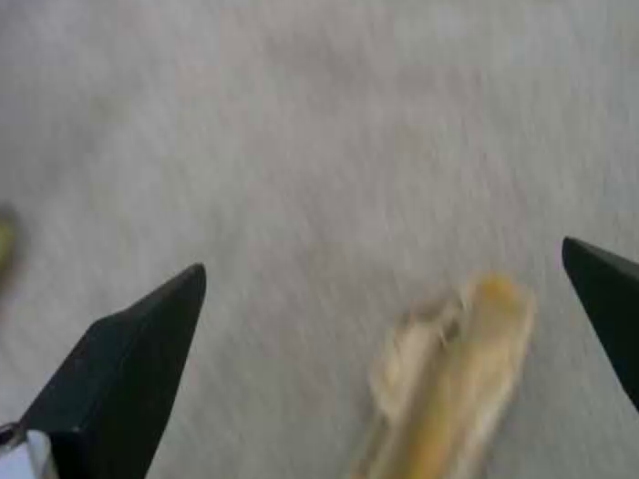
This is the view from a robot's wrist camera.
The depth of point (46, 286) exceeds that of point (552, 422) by 75 millimeters.
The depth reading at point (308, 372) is 262 millimeters.
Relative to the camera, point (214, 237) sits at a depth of 308 millimeters.
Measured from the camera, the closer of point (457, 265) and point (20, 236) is point (457, 265).
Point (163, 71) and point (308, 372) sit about 238 millimeters from each other.
